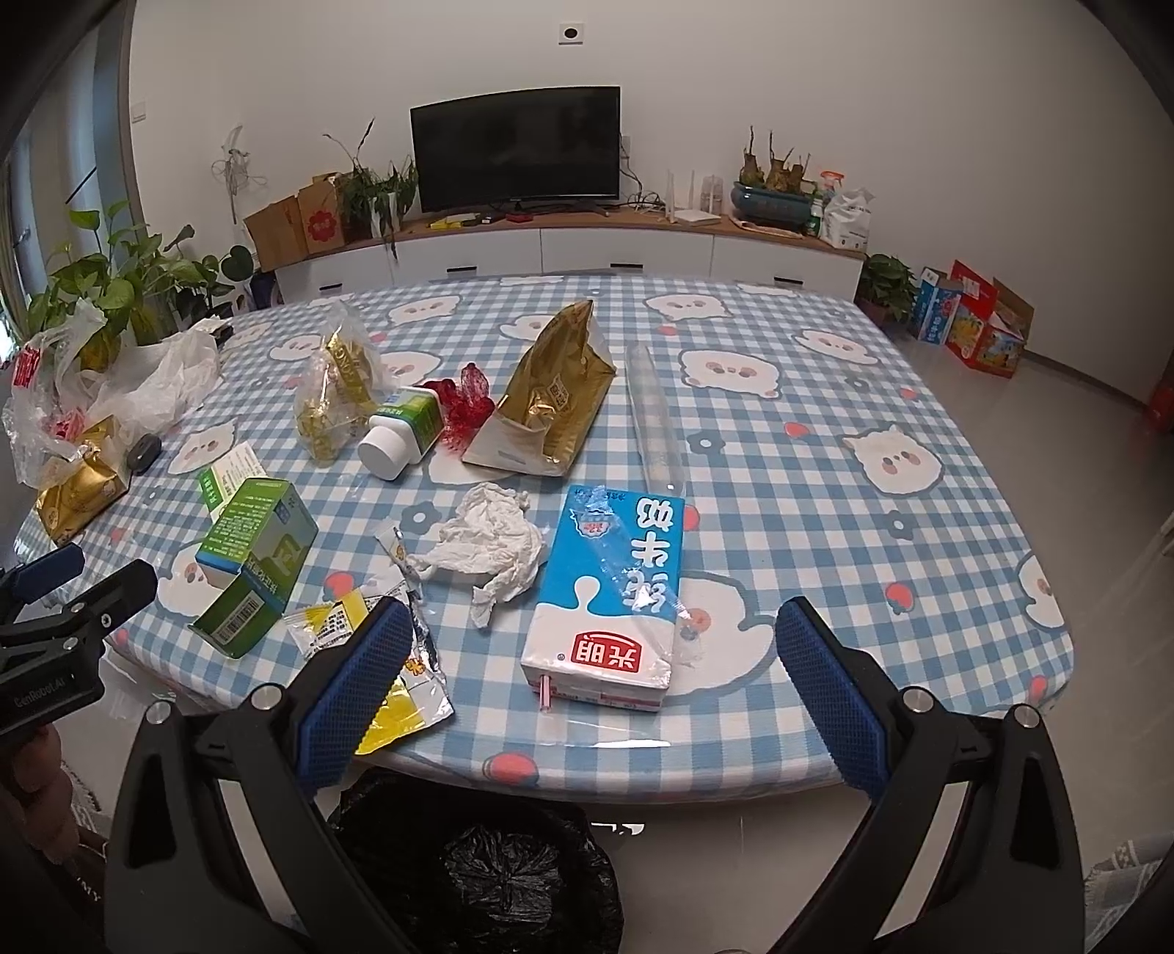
Which is the more distant of the tissue and the blue milk carton at 601,634?
a. the tissue
b. the blue milk carton
a
Would you mind estimating how wide the blue milk carton at 601,634 is?
a. 1.4 in
b. 2.5 in
b
Calculate the distance from the blue milk carton at 601,634 to the gold bag at 536,432.
a. 5.2 in
b. 2.5 in
c. 3.6 in
a
Tell me the distance from the camera to the gold bag at 536,432.
a. 6.0 in
b. 34.3 in
c. 19.2 in
d. 10.8 in
d
